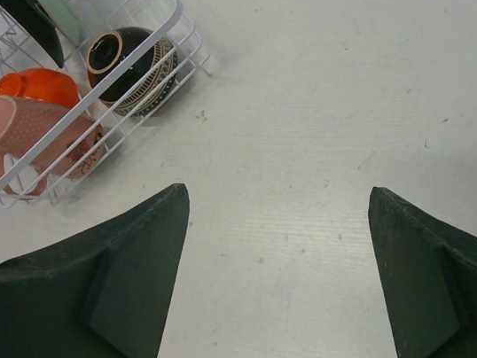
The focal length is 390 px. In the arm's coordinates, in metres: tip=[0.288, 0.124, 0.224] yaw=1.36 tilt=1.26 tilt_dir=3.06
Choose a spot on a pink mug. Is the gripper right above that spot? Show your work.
Pink mug: at (20, 119)
Going straight down, the gripper lands at: (372, 246)
Gap right in the picture ≈ -0.324 m
Gap up in the picture ≈ 0.124 m
Picture right, in the arm's axes = (cos(yaw), sin(yaw)) = (cos(1.36), sin(1.36)) = (0.209, 0.978)
Picture up, in the arm's axes = (-sin(yaw), cos(yaw)) = (-0.978, 0.209)
Move = gap right · picture right + gap up · picture up = -0.324 · (0.209, 0.978) + 0.124 · (-0.978, 0.209) = (-0.189, -0.291) m
New position = tip + move = (0.288, 0.124) + (-0.189, -0.291) = (0.099, -0.167) m
Length of the move = √((-0.189)² + (-0.291)²) = 0.347 m
Lined up (within 0.02 m)? 0.347 ≥ 0.02, so no
